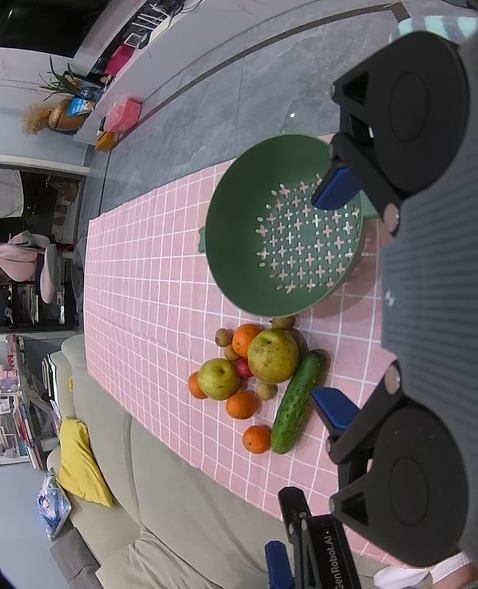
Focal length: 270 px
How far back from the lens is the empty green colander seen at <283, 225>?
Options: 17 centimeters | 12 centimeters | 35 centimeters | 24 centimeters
35 centimeters
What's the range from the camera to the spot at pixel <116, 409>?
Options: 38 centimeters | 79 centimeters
79 centimeters
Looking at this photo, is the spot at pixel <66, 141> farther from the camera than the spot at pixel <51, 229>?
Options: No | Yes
No
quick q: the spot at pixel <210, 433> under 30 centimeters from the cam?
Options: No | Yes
No
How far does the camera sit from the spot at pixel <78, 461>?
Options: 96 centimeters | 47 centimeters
96 centimeters
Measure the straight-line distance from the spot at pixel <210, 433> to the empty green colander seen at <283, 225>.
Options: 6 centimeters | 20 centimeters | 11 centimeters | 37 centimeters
37 centimeters
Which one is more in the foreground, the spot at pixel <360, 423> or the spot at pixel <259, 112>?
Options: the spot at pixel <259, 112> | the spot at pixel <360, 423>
the spot at pixel <360, 423>
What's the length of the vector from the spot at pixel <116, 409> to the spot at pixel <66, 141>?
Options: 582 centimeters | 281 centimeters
281 centimeters
